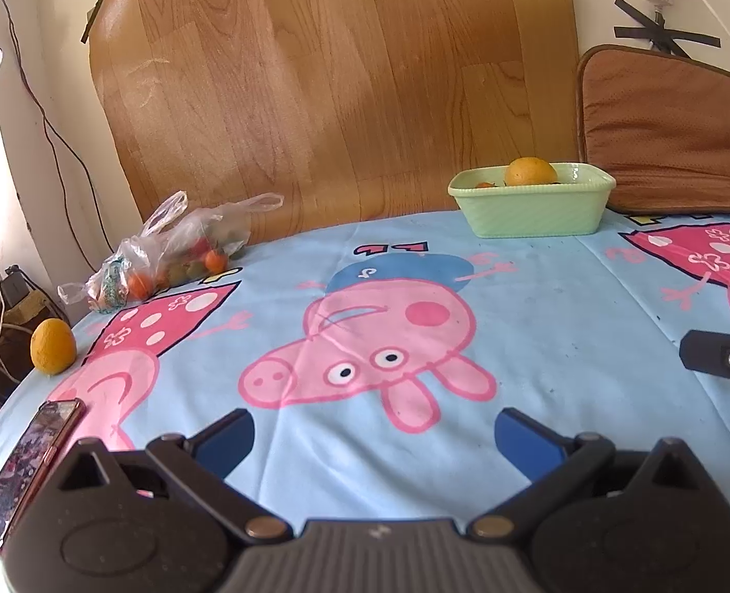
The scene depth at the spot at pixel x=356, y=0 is 15.5 in.
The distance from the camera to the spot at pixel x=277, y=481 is 6.4 in.
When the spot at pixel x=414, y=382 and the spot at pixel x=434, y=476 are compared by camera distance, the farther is the spot at pixel x=414, y=382.
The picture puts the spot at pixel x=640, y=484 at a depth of 2.2 in.
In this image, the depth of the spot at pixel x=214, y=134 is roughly 20.6 in.
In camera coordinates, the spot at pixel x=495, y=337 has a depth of 8.7 in.
